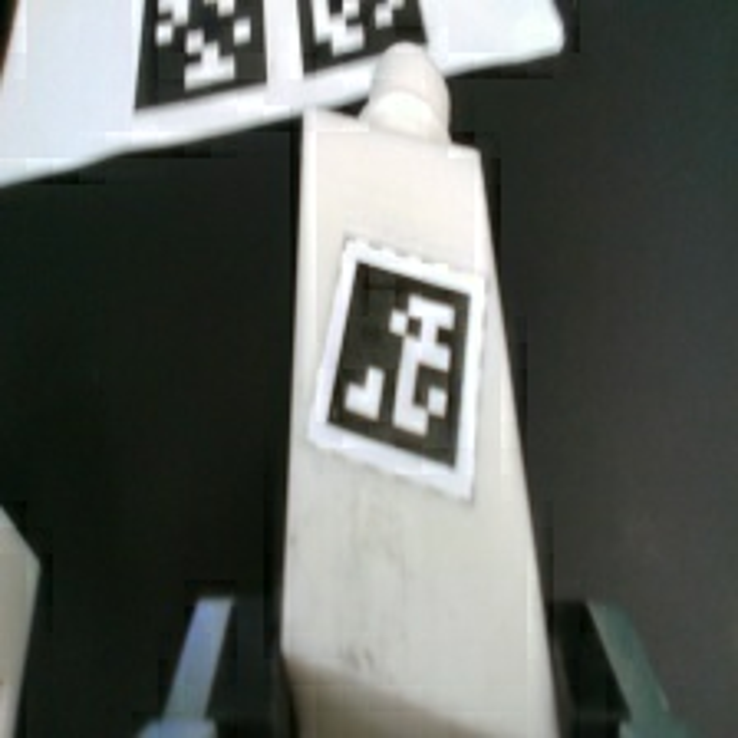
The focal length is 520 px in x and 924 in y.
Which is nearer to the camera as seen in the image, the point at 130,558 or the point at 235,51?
the point at 130,558

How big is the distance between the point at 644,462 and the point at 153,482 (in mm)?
130

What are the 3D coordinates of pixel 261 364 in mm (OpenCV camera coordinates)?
(-33, 0, 152)

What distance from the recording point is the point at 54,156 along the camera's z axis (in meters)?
0.185

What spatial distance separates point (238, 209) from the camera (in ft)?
0.570

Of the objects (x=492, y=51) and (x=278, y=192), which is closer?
(x=278, y=192)

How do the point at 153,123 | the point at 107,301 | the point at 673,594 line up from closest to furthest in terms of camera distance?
the point at 673,594 < the point at 107,301 < the point at 153,123

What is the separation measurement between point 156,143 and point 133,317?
1.76 inches

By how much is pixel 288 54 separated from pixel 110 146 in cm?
6.7

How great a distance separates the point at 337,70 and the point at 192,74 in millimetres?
55

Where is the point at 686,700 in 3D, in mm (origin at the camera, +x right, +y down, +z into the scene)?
(70, 43, 117)

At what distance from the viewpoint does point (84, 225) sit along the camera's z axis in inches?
6.80

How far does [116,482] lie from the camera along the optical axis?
140mm

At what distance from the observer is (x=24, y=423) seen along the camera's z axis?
0.147m

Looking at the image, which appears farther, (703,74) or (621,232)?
(703,74)

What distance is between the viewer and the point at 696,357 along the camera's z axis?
148 millimetres

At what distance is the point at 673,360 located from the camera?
0.484ft

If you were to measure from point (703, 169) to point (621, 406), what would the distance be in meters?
0.067

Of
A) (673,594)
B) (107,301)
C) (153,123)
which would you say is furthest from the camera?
(153,123)

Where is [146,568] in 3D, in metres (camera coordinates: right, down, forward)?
(-0.057, 0.029, 0.132)

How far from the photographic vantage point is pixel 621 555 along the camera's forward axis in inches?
5.07

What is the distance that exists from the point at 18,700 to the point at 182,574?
0.039 metres

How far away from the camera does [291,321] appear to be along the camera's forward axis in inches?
6.19
